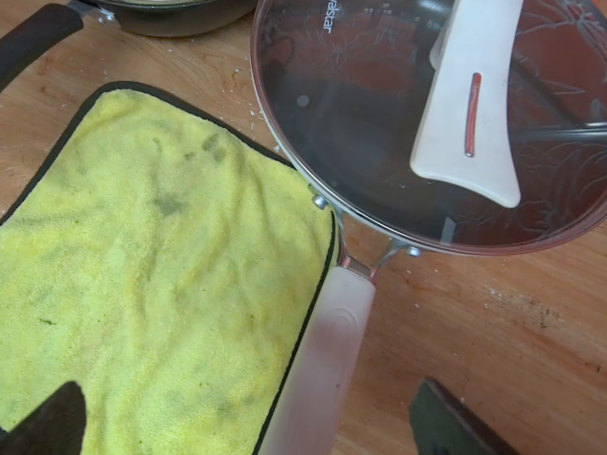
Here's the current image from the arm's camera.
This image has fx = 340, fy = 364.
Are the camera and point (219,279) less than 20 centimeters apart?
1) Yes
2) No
2)
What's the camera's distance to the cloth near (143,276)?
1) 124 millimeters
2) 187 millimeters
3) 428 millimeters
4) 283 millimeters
4)
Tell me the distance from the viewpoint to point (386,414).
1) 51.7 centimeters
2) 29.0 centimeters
2)
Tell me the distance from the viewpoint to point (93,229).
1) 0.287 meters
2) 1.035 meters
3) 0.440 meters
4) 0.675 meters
1)
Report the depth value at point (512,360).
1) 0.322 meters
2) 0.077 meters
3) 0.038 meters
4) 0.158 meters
1)
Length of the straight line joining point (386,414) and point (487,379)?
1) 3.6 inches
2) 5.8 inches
1)
